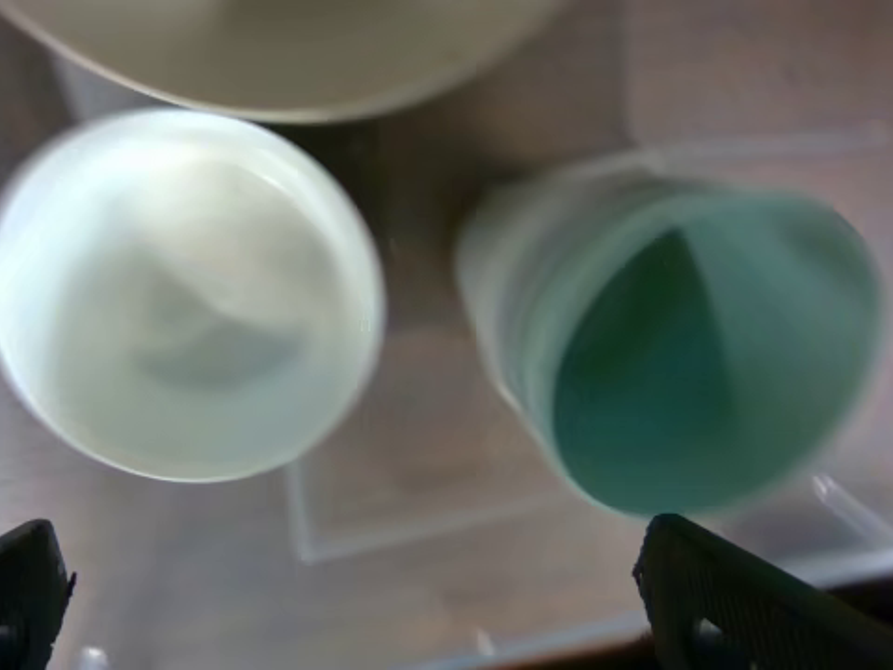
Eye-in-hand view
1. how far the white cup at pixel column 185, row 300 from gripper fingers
14.6 centimetres
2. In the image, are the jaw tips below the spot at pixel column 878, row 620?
no
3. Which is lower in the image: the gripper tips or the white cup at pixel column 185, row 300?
the gripper tips
